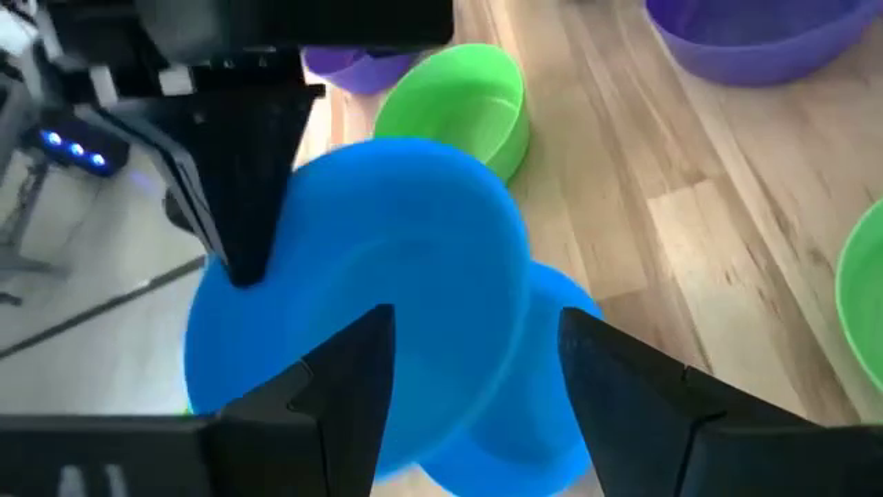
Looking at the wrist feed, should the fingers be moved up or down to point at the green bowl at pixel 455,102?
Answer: Up
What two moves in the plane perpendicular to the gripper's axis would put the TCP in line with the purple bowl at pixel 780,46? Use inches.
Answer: Right: 5.7 inches / up: 3.0 inches
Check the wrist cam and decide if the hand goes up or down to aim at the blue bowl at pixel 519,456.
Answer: Down
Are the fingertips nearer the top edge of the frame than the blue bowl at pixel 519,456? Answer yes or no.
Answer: Yes
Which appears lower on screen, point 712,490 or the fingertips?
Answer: Point 712,490
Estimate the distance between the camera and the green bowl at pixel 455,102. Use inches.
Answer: 13.5 inches
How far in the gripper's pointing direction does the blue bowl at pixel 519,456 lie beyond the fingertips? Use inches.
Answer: 3.0 inches
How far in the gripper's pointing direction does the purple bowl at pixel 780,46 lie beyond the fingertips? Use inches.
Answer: 5.1 inches
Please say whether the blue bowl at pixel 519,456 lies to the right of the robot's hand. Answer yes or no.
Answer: Yes
